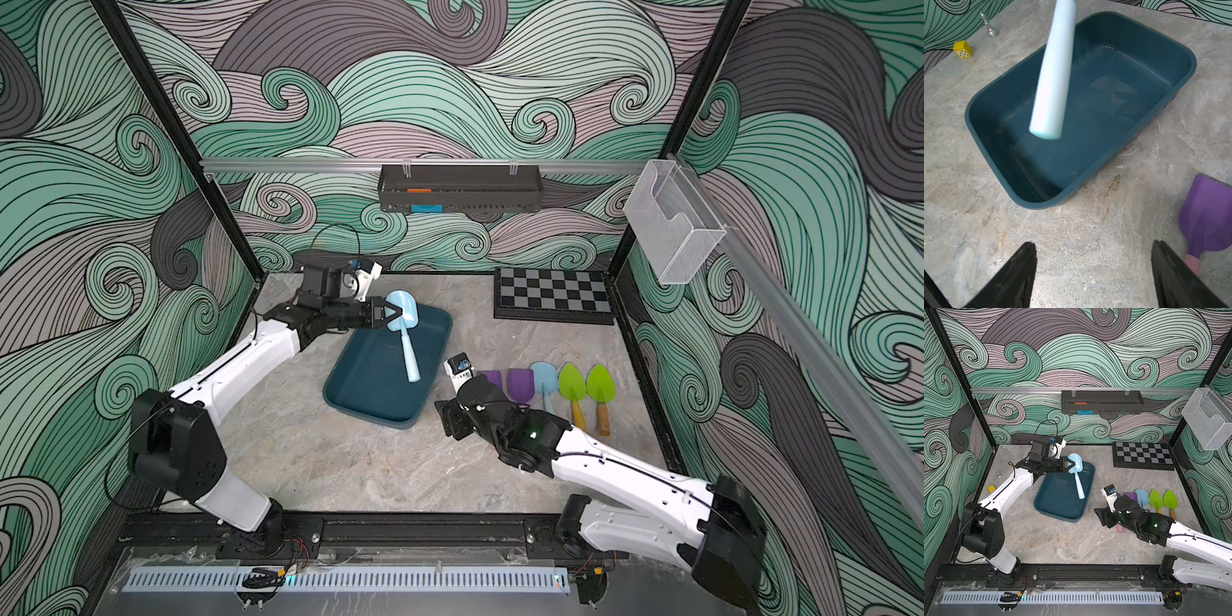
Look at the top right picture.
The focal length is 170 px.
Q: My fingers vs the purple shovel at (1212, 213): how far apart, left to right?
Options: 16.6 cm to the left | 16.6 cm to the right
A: 16.6 cm to the right
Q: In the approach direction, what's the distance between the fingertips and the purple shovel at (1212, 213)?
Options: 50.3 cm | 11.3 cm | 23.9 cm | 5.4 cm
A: 11.3 cm
